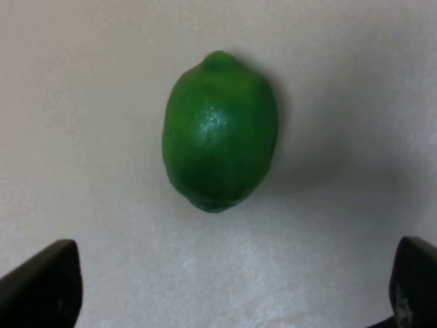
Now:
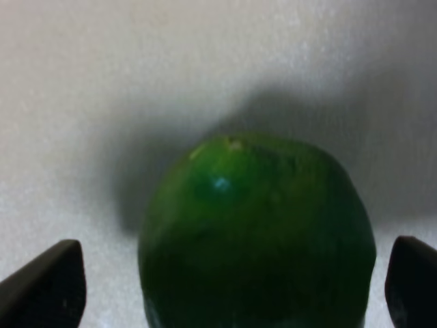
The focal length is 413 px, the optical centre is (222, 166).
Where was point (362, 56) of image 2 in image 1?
[295, 60]
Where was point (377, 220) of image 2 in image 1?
[290, 155]
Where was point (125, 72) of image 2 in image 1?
[183, 36]
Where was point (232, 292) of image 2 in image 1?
[230, 116]
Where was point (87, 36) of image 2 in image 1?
[171, 14]
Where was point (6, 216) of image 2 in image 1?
[90, 100]
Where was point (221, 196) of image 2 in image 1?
[233, 78]
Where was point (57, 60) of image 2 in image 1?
[152, 21]
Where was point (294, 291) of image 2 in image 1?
[256, 122]
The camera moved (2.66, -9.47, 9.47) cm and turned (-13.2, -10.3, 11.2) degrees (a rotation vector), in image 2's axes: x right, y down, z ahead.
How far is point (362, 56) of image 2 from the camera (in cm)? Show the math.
Match in image 1: (295, 60)
Lens distortion: small
Corrected for the turn = (295, 60) rotated by (13.2, 10.3, -11.2) degrees = (350, -80)
Parallax in y = -80 - 56 = -136 px
Pixels from centre = -80 - 166 = -246 px
Depth = (focal length * move down - pixels from centre * move ahead) / parallax = (413 * (-9.47) - (-246) * 9.47) / (-136) = (-3911.11 - (-2329.62)) / (-136) = -1581.49 / (-136) = 11.6 cm
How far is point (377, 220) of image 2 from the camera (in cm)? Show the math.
Match in image 1: (290, 155)
Lens distortion: small
Corrected for the turn = (290, 155) rotated by (13.2, 10.3, -11.2) degrees = (360, 33)
Parallax in y = 33 - 220 = -187 px
Pixels from centre = 33 - 166 = -133 px
Depth = (focal length * move down - pixels from centre * move ahead) / parallax = (413 * (-9.47) - (-133) * 9.47) / (-187) = (-3911.11 - (-1259.51)) / (-187) = -2651.6 / (-187) = 14.2 cm
